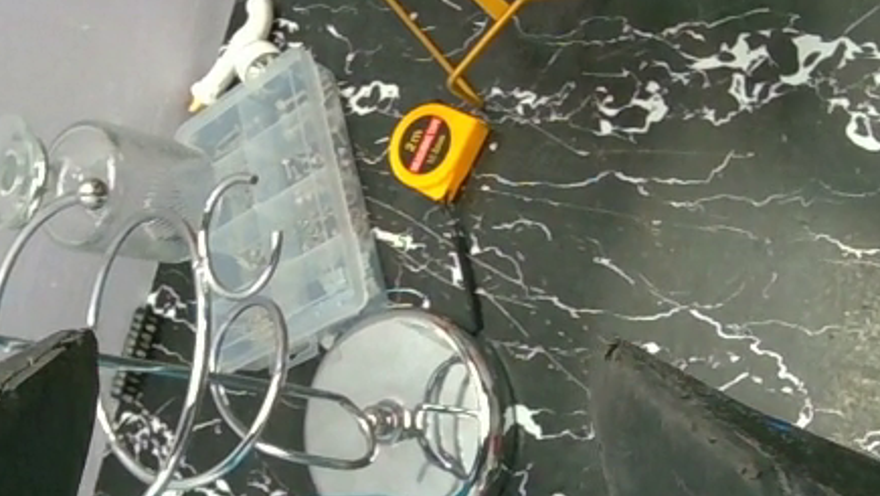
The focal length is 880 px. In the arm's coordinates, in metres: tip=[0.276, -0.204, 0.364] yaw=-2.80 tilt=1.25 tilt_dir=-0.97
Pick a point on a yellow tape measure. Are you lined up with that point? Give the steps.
Yellow tape measure: pixel (437, 134)
Spot straight below the gripper: (781, 449)
Error right in the picture: about -0.176 m
Error up in the picture: about 0.201 m
Picture right, in the arm's axes = (cos(yaw), sin(yaw)) = (cos(-2.80), sin(-2.80)) = (-0.942, -0.335)
Picture up, in the arm's axes = (-sin(yaw), cos(yaw)) = (0.335, -0.942)
Move = error right * picture right + error up * picture up = -0.176 * (-0.942, -0.335) + 0.201 * (0.335, -0.942) = (0.233, -0.130) m
Target = tip + move = (0.276, -0.204) + (0.233, -0.130) = (0.509, -0.334) m
Length of the move = sqrt(0.233^2 + (-0.130)^2) = 0.267 m
Lined up (within 0.02 m)? 0.267 >= 0.02, so no
